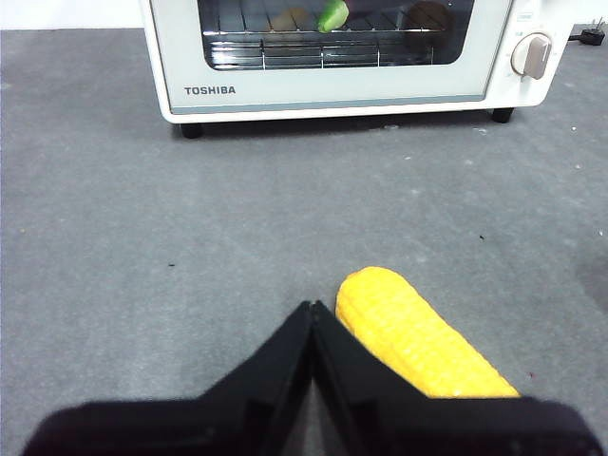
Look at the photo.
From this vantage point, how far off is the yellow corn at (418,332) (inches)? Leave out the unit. 7.7
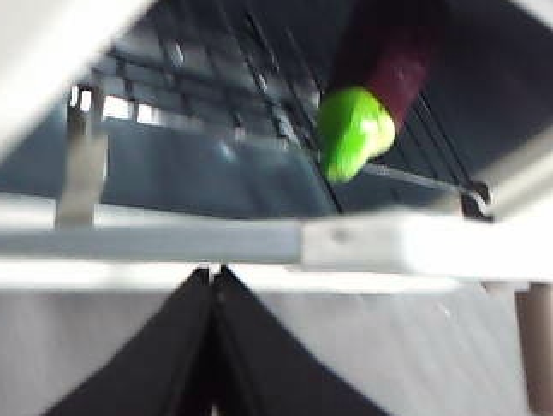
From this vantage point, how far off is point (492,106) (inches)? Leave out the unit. 15.3
